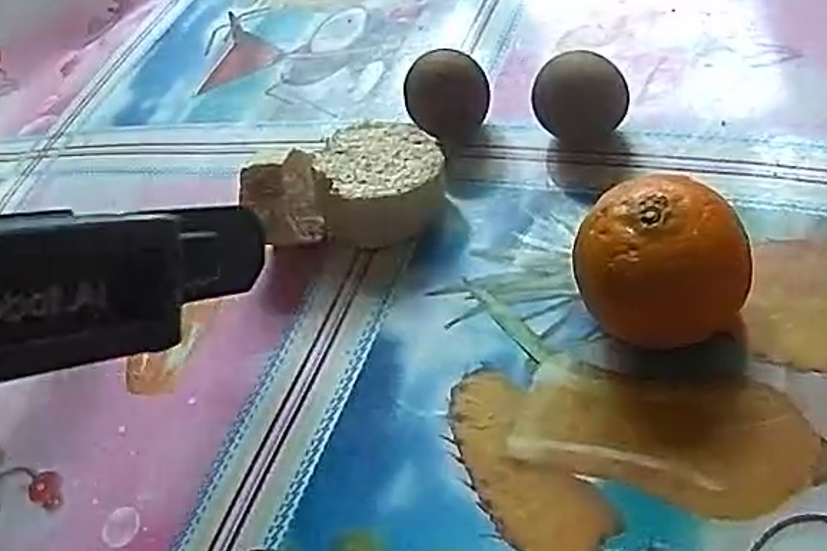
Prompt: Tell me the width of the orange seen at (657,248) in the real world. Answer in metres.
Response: 0.032 metres

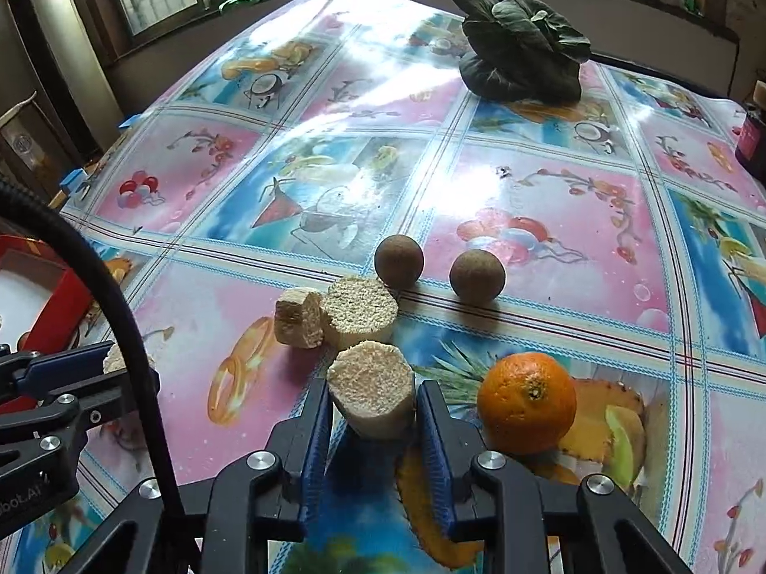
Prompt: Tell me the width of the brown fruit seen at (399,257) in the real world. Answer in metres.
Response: 0.021 metres

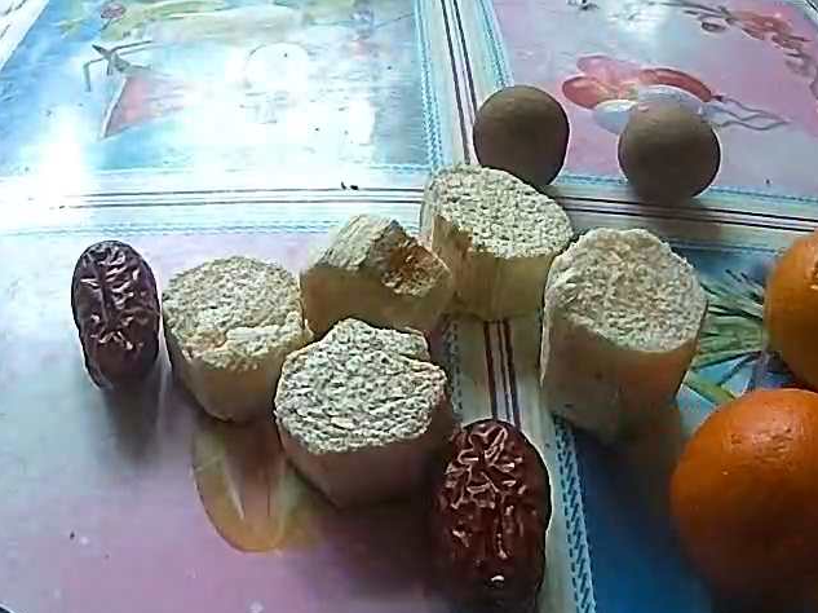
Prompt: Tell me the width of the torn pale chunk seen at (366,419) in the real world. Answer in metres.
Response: 0.025 metres

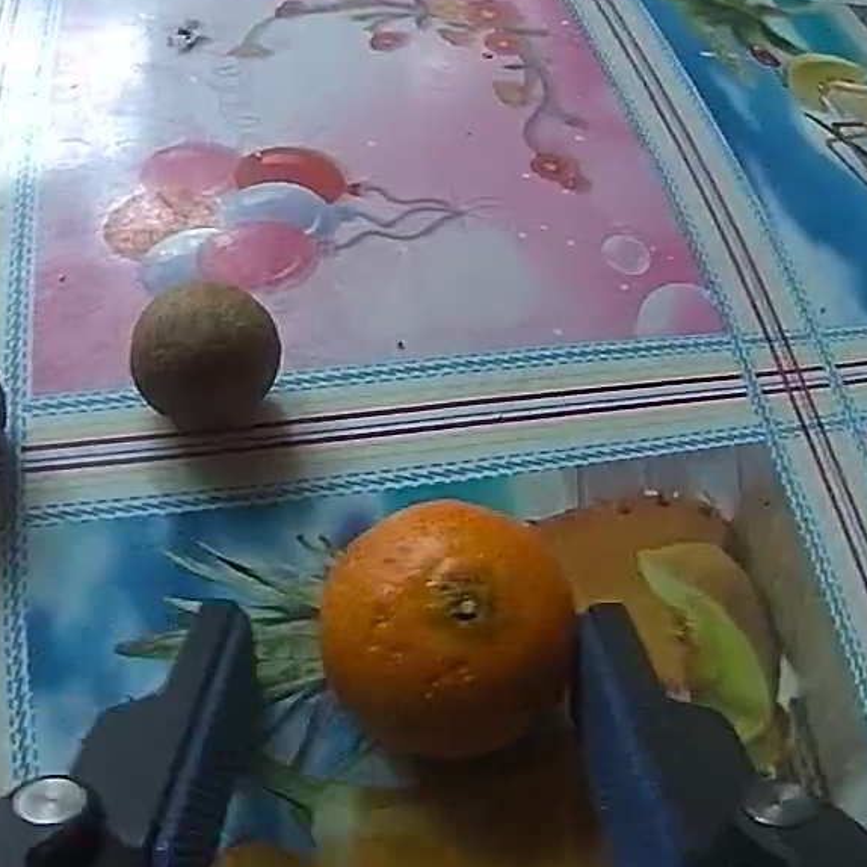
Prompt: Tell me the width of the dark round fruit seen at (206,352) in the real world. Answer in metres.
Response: 0.023 metres

